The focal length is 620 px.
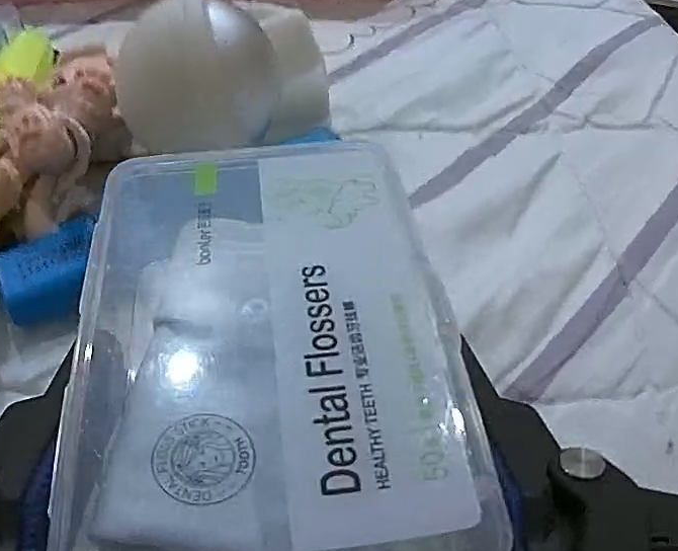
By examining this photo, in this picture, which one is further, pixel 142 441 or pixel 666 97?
pixel 666 97

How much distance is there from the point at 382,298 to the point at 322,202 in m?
0.023

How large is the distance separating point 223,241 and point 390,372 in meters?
0.036

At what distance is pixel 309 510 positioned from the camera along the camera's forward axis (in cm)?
7.5

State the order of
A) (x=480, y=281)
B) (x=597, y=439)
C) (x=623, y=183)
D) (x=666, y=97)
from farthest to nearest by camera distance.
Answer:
(x=666, y=97) → (x=623, y=183) → (x=480, y=281) → (x=597, y=439)

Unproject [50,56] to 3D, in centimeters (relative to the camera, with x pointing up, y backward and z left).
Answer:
(7.9, -20.2, 10.6)

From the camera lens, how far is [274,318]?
0.093 m

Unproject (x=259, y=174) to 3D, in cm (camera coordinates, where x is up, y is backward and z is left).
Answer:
(1.8, -11.3, 1.5)

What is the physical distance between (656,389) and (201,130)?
0.400 feet

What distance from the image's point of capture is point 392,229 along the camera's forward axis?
4.15 inches

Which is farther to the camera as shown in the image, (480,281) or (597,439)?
(480,281)

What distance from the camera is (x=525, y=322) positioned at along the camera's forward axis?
142 millimetres

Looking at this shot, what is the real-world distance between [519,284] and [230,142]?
0.078 meters

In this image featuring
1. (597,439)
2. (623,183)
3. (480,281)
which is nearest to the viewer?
(597,439)

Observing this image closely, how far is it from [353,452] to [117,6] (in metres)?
0.266

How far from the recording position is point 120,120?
0.159 m

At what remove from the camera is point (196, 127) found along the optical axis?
0.141m

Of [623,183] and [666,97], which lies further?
[666,97]

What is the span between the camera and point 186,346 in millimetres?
90

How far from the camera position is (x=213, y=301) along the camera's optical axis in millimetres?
94

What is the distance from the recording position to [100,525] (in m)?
0.072

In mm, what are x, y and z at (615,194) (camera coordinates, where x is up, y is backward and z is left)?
(21, -170, -82)

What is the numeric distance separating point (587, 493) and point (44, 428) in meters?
0.076
